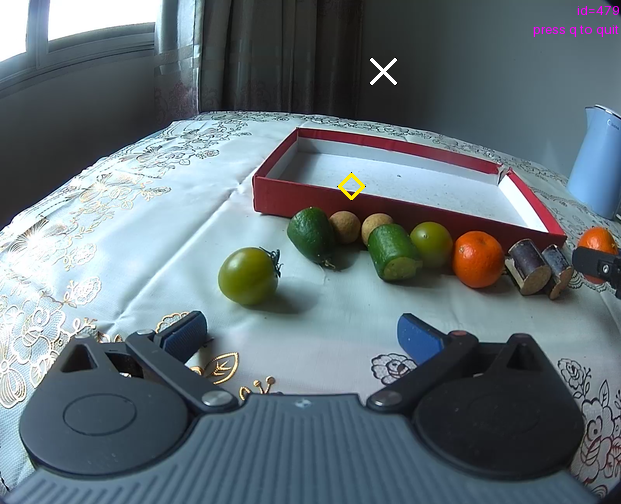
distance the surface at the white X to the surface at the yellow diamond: 110.5 centimetres.
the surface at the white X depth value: 108.3 centimetres.
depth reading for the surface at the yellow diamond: 30.1 centimetres.
